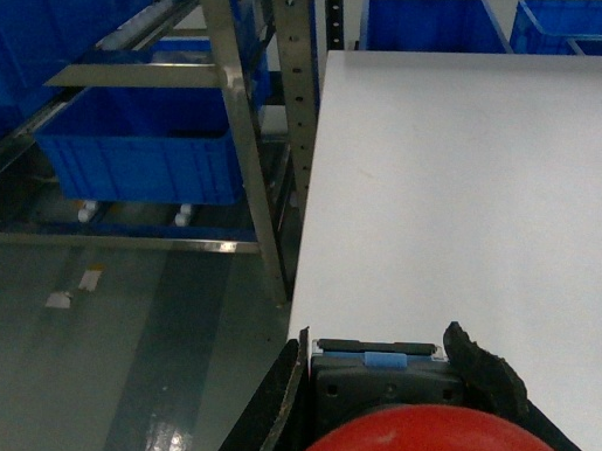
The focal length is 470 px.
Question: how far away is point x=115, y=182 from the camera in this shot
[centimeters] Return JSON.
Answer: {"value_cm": 112.3}

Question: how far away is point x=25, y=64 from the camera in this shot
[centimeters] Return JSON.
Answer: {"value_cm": 61.3}

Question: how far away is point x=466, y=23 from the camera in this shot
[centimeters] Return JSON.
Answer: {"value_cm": 146.5}

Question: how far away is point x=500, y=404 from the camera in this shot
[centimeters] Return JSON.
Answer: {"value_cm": 6.8}

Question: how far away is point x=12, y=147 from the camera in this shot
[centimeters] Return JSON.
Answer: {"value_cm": 147.6}

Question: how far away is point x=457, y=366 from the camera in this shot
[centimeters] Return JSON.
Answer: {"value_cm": 7.7}

